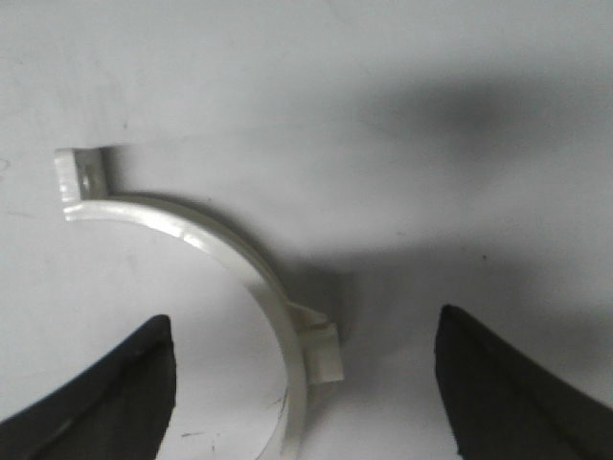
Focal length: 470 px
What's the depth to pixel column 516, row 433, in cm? About 7.7 cm.
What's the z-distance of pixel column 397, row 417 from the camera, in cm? About 16.9 cm.
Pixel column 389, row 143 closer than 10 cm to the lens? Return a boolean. False
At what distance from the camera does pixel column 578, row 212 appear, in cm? About 16.4 cm.
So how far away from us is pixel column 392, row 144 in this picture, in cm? About 15.9 cm.
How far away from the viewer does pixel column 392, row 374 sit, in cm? About 16.7 cm.
